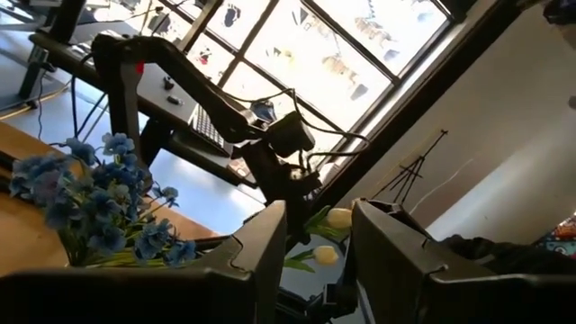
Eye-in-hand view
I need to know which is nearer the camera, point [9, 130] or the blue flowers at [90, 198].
The blue flowers at [90, 198]
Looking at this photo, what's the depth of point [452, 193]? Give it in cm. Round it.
357 cm
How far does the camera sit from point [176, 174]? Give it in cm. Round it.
250 cm
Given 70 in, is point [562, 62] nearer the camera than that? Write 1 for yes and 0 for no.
0
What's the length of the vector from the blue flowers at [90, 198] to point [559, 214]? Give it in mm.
3905 mm
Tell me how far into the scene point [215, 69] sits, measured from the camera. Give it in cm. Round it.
343 cm
